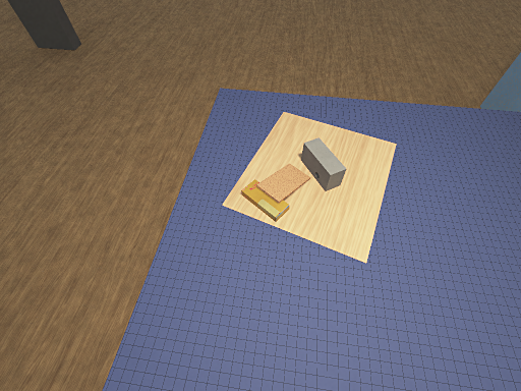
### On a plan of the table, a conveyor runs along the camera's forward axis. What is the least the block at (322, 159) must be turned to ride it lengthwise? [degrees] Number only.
25

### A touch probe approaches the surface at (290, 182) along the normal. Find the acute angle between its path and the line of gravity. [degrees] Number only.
10

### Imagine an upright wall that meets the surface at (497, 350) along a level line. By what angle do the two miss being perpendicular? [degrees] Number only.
0

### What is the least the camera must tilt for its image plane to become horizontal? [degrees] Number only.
36

